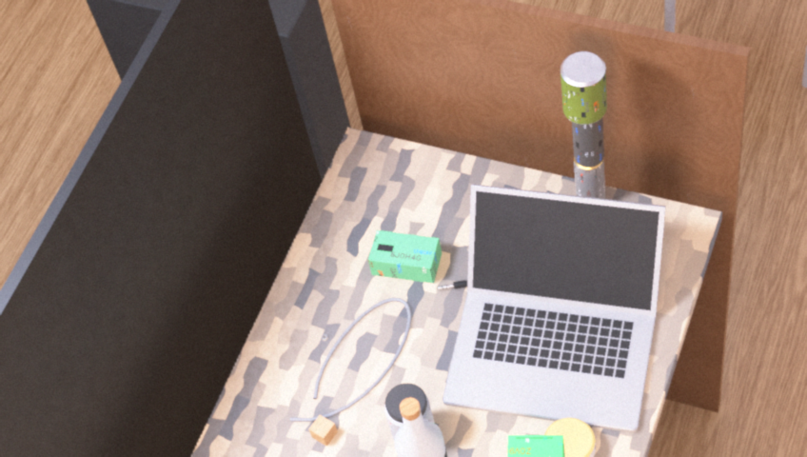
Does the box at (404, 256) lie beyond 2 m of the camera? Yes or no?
yes

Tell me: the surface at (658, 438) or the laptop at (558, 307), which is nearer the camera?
Closer: the laptop at (558, 307)

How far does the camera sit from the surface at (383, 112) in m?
Looks like 3.08 m.

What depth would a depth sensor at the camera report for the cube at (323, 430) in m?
Approximately 2.64 m.

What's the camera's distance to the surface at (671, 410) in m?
3.63 m.

